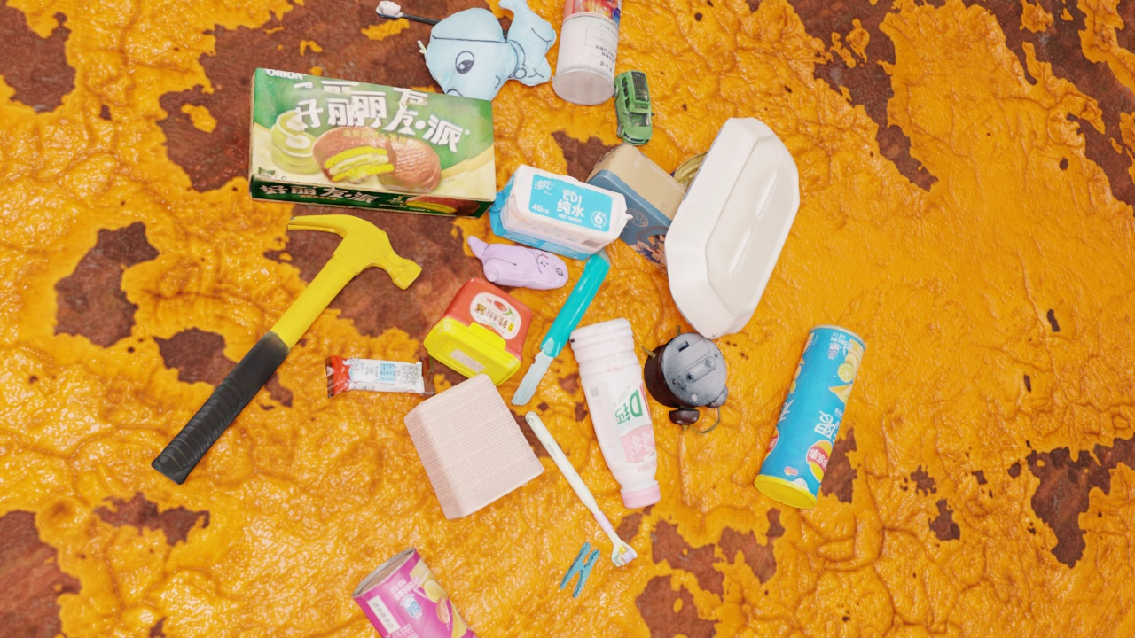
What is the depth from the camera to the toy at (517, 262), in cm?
86.2
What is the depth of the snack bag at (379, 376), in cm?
79.3
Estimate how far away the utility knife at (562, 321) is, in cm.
88.8
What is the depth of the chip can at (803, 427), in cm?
95.6
